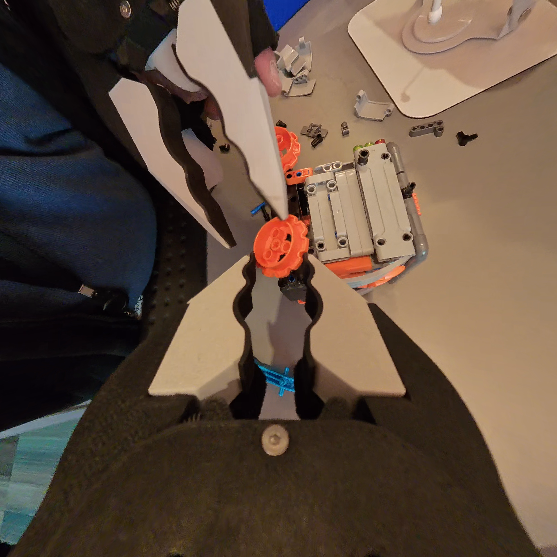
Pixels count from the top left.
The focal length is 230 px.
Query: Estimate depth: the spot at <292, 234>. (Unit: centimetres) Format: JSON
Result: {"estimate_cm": 14.1}
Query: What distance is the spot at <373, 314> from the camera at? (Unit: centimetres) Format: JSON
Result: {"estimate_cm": 8.8}
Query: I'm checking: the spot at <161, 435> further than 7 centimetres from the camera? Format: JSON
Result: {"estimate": false}
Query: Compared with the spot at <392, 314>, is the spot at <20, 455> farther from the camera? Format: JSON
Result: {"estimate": true}
